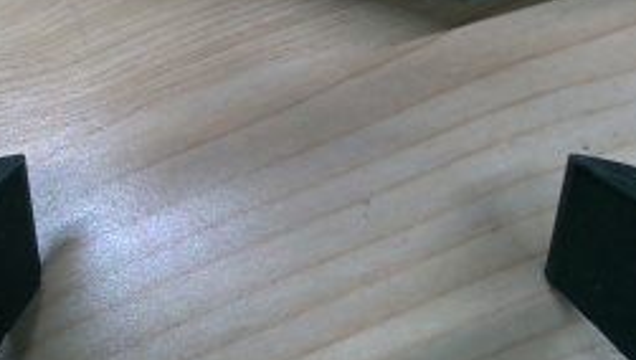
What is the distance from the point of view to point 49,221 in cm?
9.6

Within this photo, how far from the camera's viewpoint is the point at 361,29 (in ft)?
0.399

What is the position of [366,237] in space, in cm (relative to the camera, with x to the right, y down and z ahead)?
(0.8, 1.0, 10.4)

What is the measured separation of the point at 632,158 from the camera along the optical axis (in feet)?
0.385

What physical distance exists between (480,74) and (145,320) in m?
0.083

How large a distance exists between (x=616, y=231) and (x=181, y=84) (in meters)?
0.079

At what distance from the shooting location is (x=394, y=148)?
0.111 metres

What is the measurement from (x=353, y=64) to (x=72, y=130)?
60 millimetres

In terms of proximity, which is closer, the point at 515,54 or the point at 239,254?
the point at 239,254

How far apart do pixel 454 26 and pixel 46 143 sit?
90 millimetres

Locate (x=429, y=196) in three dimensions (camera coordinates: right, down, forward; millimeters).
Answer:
(21, 3, 108)

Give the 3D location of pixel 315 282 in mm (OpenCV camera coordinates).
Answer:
(-1, 18, 99)

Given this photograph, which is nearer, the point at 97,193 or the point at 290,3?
the point at 97,193

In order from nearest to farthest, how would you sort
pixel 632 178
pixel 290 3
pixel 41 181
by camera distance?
pixel 632 178 → pixel 41 181 → pixel 290 3

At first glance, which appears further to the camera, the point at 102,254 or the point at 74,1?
the point at 74,1

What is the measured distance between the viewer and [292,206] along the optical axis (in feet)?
0.340

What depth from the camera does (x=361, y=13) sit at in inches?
4.86

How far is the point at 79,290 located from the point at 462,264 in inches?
2.68

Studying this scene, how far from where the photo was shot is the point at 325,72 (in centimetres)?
11.6

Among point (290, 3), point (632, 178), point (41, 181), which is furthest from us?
point (290, 3)

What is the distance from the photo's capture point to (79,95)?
10.6cm

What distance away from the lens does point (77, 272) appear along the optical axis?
9.3cm

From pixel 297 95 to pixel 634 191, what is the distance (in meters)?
0.061
